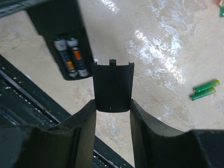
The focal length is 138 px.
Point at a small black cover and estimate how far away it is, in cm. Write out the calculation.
Position in the image: (112, 85)
Edge pixels: (93, 84), (132, 87)
Apparent size = sqrt((132 - 93)^2 + (87 - 84)^2) = 39 px
Actual size: about 3.8 cm
Depth = focal length * actual size / apparent size = 138 * 3.8 / 39 = 13.4 cm
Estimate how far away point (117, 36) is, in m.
0.24
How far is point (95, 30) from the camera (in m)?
0.24
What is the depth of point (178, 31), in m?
0.23
